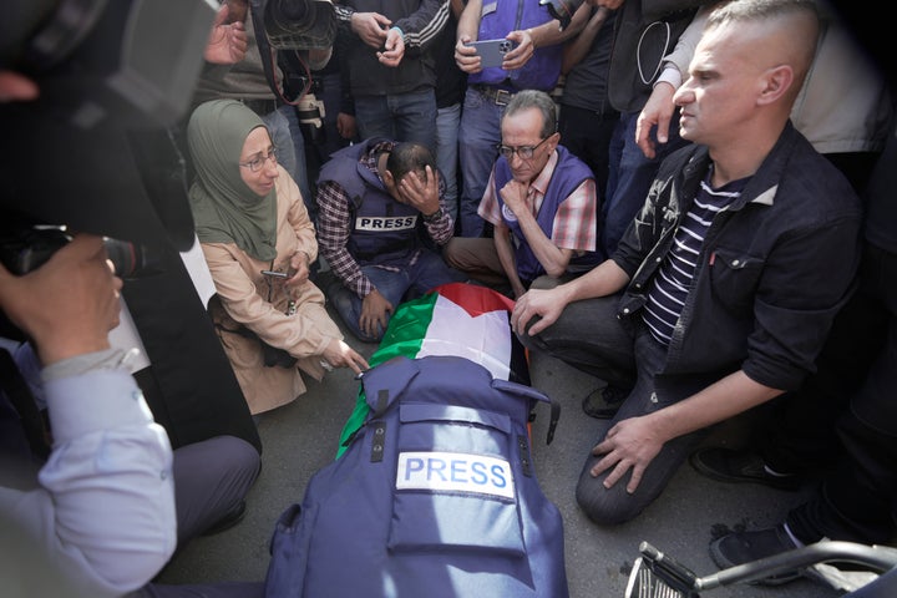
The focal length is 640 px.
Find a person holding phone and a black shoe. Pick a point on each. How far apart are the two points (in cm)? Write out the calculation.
Person holding phone: at (257, 244), depth: about 170.6 cm
Black shoe: at (740, 467), depth: about 165.9 cm
Gap across the image: about 138.5 cm
Depth gap = 170.6 - 165.9 = 4.7 cm
Straight-line distance = sqrt(gap across the image^2 + depth gap^2) = sqrt(138.5^2 + 4.7^2) = 138.6 cm
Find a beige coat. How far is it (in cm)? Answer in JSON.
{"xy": [269, 307], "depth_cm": 168.0}
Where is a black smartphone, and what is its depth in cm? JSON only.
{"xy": [492, 51], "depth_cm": 213.9}
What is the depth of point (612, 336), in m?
1.77
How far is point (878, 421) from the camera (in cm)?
130.8
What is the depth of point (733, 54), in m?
1.33
